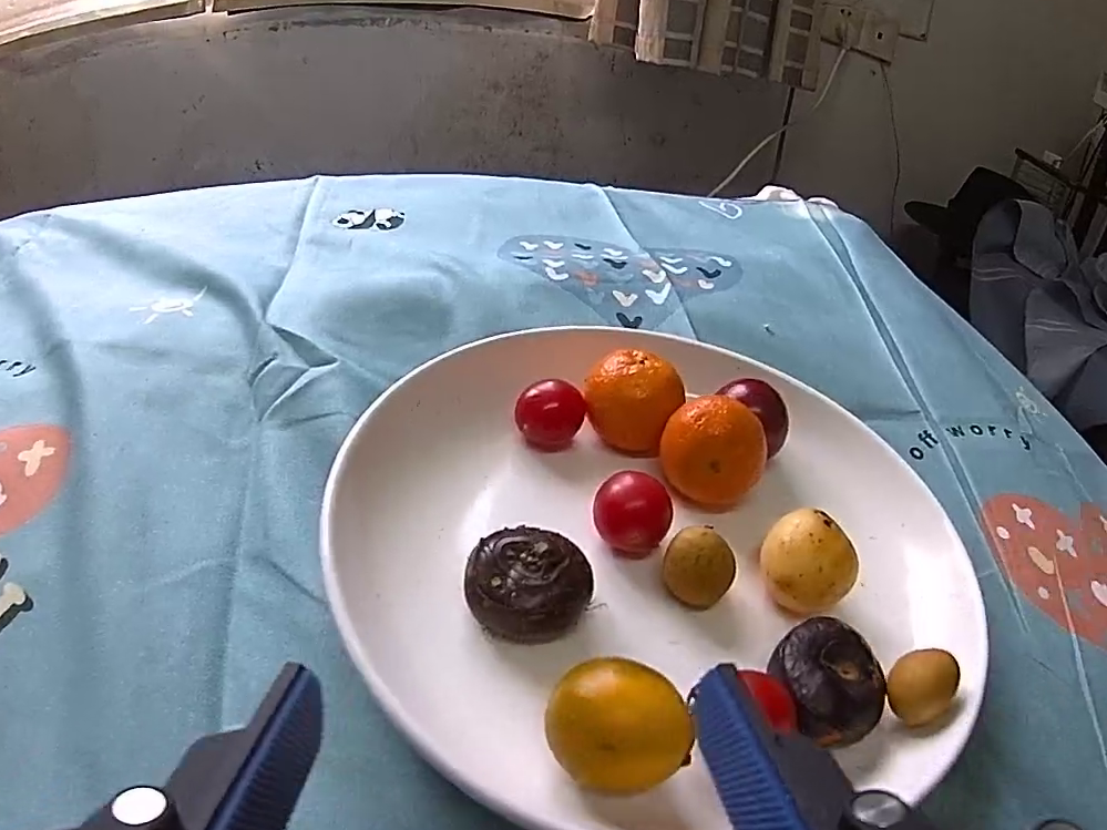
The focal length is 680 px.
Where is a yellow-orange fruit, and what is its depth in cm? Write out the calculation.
Position in the image: (618, 726)
Edge pixels: (562, 767), (673, 684)
Size in pixels = sqrt((673 - 562)**2 + (767 - 684)**2) = 139 px
Actual size ~ 3.8 cm
Depth = focal length * actual size / size in pixels = 680 * 3.8 / 139 = 18.6 cm
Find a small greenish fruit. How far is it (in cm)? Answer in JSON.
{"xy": [922, 687], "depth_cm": 18.9}
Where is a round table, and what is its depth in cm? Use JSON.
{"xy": [62, 501], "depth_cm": 23.7}
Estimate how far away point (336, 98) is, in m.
0.845
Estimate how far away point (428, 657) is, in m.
0.210
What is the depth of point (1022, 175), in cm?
97.8
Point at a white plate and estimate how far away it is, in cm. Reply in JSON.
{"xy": [397, 501], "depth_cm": 25.0}
